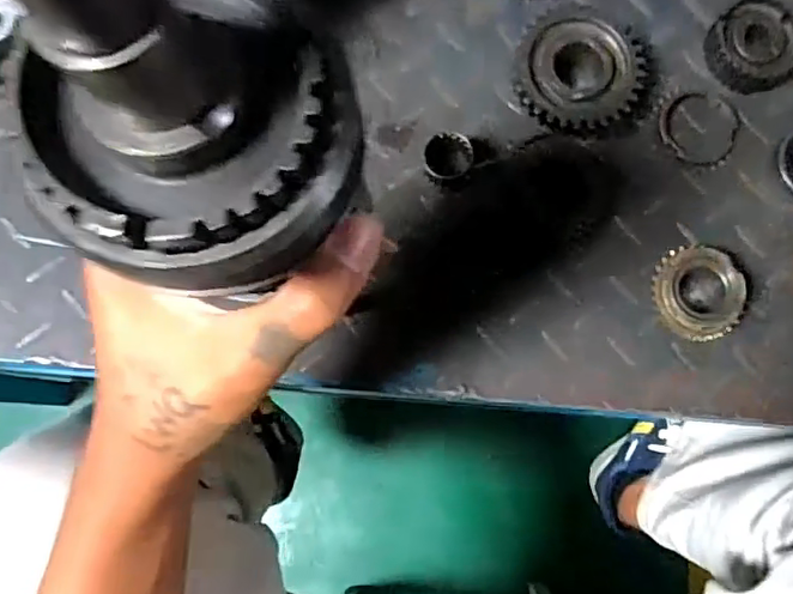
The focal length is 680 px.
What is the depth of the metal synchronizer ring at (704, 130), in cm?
42.9
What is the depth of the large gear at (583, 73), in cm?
41.3
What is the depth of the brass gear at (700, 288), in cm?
40.3
